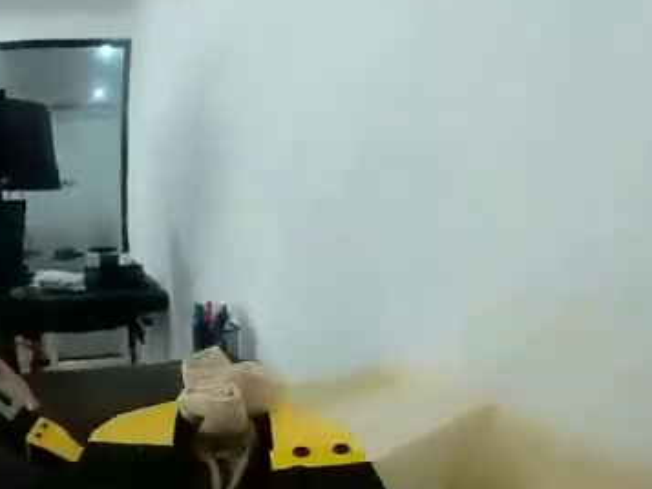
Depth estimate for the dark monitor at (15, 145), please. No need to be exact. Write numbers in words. Ninety-two centimetres.
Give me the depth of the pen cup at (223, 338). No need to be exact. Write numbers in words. Sixty-six centimetres.
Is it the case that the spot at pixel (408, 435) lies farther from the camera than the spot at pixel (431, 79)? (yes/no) No.
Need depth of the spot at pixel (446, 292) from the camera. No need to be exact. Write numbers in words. Thirty-four centimetres.
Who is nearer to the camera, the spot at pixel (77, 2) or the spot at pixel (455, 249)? The spot at pixel (455, 249).
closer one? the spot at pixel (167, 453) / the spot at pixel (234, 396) The spot at pixel (167, 453).
